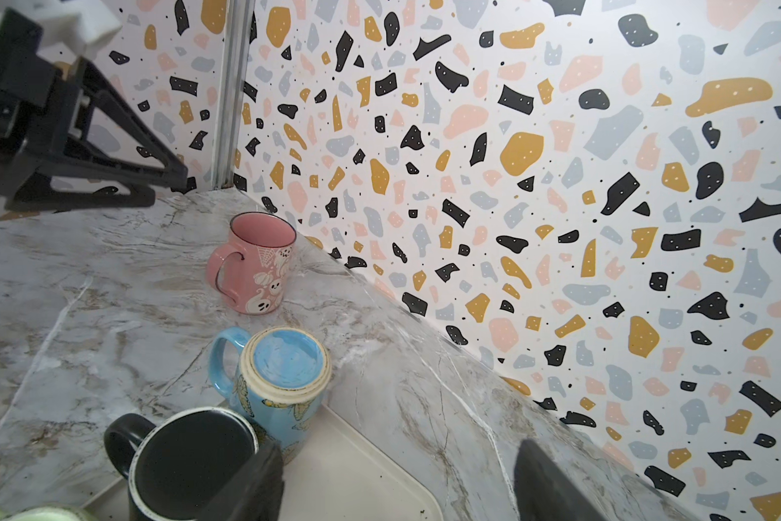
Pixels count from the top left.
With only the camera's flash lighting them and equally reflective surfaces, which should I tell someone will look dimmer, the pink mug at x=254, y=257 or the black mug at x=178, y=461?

The pink mug

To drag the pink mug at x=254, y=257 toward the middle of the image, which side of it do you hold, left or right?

Right

